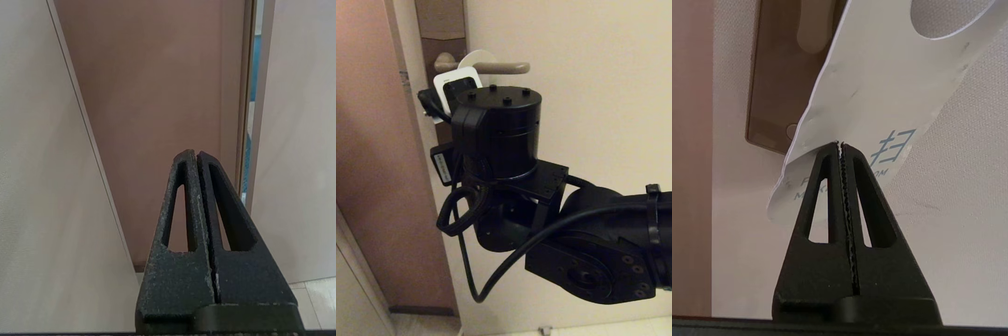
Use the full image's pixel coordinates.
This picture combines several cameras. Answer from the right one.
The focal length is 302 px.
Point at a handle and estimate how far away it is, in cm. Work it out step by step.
Location: (813, 28)
Opposite edges: (799, 24), (830, 27)
Size in the image = √((830 − 799)² + (27 − 24)²) = 31 px
Real size ≈ 1.8 cm
Distance from the camera = focal length × real size ÷ size in the image = 302 × 1.8 ÷ 31 = 17.5 cm
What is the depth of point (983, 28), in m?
0.154
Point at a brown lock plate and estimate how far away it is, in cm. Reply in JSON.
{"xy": [776, 94], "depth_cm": 19.4}
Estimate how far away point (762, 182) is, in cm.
27.0
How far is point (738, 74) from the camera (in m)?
0.213
